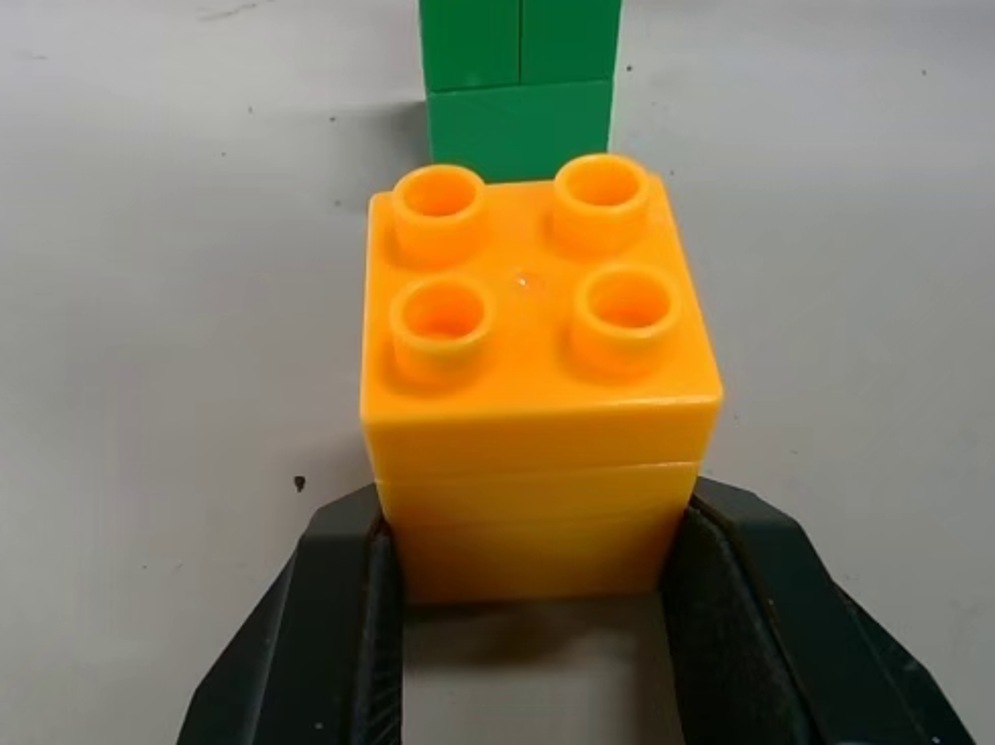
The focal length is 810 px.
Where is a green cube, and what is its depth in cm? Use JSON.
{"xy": [507, 133], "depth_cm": 13.8}
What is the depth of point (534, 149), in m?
0.14
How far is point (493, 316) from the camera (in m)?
0.07
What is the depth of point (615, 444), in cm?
7.7
